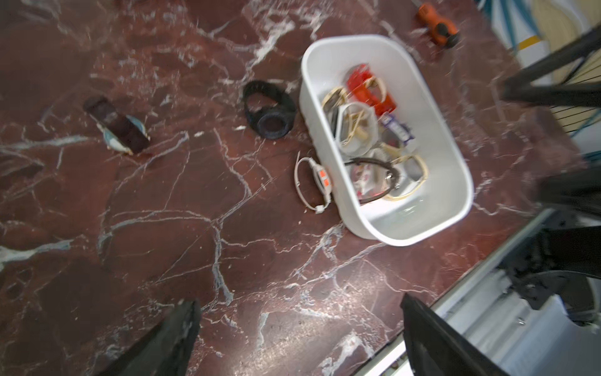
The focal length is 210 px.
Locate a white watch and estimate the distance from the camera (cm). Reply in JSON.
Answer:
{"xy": [314, 182], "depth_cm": 27.7}

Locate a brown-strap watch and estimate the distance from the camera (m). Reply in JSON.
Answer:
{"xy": [116, 125], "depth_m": 0.185}

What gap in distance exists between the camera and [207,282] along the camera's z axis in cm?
21.7

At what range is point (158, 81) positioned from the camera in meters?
0.263

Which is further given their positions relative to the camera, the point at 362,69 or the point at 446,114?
the point at 446,114

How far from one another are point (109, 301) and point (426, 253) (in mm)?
364

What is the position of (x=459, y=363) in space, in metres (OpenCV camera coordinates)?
(0.047, 0.049, 0.062)

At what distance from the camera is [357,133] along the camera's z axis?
30.2 centimetres

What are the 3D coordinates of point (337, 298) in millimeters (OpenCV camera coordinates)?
(44, 121, 244)

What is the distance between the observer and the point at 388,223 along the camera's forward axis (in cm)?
27.9

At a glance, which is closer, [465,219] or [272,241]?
[272,241]

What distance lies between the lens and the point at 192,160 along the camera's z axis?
0.247 metres

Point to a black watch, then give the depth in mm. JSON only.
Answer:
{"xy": [270, 110], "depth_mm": 241}

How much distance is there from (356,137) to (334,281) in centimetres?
18.5

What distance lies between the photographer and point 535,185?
378mm

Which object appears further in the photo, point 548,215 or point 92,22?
point 548,215

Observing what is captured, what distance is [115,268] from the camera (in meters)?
0.202

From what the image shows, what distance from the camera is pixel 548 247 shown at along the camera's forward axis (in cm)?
31.8

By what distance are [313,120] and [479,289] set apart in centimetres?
31.6

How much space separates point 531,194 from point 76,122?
0.671 metres
